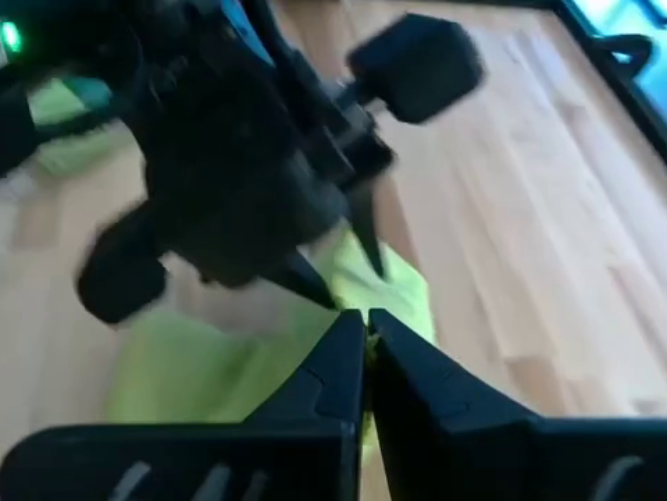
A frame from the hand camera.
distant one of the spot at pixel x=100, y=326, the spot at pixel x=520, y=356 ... spot at pixel x=520, y=356
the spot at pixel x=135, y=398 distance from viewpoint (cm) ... 27.2
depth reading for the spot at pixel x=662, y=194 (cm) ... 47.2
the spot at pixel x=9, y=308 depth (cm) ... 28.6
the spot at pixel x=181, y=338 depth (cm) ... 29.8
